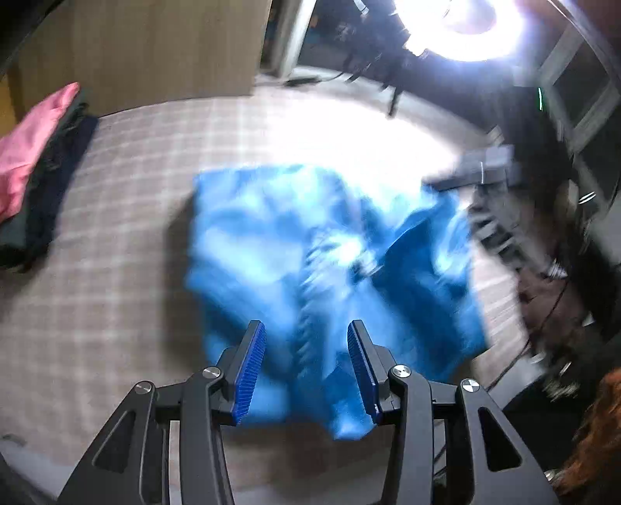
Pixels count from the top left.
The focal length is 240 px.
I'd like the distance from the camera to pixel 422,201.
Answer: approximately 28.0 cm
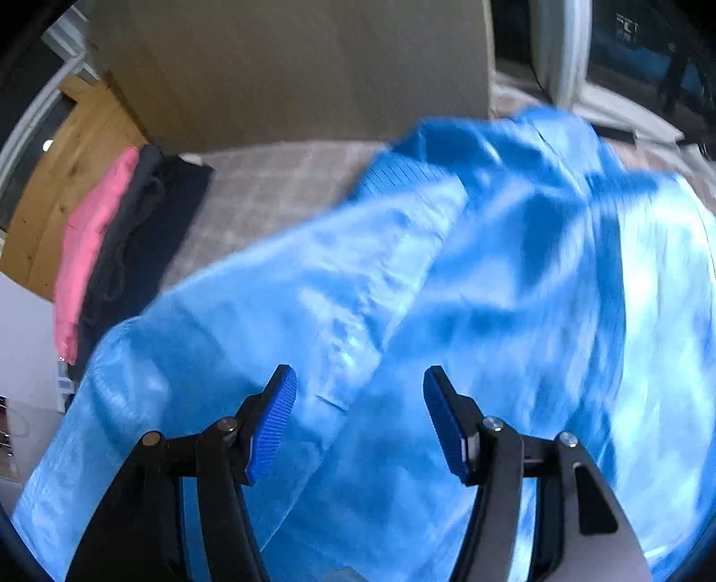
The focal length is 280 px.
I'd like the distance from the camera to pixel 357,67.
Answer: approximately 14.7 cm
